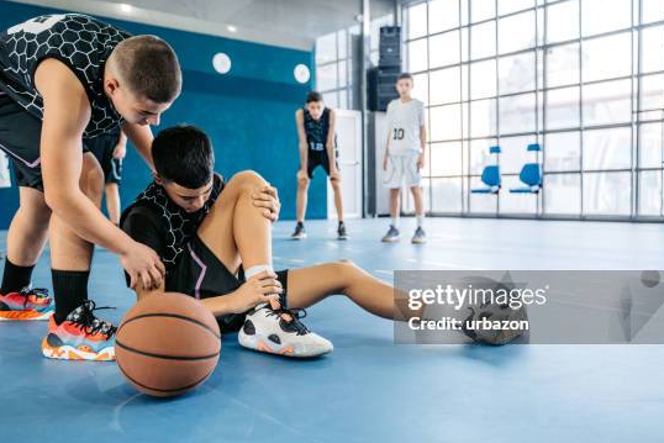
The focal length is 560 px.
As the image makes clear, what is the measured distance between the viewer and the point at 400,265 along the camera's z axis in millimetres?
3414

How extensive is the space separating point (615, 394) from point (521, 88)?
30.9 feet

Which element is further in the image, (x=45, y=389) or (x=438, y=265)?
(x=438, y=265)

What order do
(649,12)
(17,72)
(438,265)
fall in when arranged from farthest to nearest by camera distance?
(649,12), (438,265), (17,72)

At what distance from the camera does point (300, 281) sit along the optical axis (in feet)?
5.74

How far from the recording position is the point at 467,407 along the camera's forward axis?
1142mm

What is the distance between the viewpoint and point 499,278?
8.86 ft

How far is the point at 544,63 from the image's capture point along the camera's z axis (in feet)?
31.1

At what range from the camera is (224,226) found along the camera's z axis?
1638 mm

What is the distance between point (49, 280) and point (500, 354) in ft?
8.26

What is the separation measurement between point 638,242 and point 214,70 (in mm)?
6461

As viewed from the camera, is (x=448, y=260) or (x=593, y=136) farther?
(x=593, y=136)

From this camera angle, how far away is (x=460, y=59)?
423 inches

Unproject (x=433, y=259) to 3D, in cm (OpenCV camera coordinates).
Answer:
(67, 25, 367)

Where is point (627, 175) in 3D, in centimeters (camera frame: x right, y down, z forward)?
(456, -70, 866)

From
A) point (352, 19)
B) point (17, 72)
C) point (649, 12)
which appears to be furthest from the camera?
point (352, 19)

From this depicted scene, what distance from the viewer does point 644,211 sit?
8.59m

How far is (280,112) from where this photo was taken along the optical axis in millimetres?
9528

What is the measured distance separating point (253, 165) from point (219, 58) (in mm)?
1768

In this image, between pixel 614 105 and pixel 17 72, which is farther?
pixel 614 105

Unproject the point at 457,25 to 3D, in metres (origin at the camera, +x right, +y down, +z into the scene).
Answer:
(2.41, -3.77, 10.77)

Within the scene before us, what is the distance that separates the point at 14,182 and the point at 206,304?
6607mm

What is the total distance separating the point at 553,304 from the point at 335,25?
926 cm
